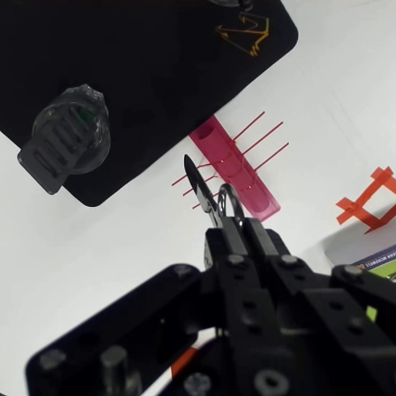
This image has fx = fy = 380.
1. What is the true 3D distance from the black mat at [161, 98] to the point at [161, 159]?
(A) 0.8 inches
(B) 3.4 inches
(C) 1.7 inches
B
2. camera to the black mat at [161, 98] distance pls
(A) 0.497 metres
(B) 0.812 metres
A
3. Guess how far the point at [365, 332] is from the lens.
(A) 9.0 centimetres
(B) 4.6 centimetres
A
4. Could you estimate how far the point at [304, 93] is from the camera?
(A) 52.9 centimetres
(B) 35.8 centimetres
A
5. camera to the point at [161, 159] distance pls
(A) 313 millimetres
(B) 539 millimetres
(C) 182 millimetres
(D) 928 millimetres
B
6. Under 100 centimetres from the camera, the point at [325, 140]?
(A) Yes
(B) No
A
